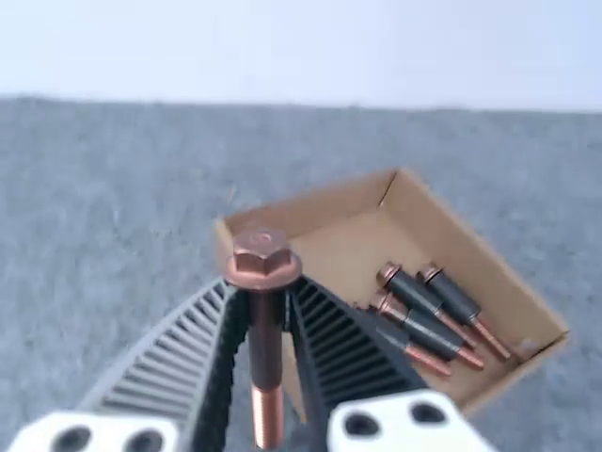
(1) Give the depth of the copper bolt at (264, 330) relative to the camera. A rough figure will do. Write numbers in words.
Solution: Five inches
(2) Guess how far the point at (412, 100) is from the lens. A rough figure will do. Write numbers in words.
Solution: Nineteen inches
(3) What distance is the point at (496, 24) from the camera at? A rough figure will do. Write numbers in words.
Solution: Seventeen inches
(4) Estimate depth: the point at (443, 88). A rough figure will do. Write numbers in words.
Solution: Nineteen inches
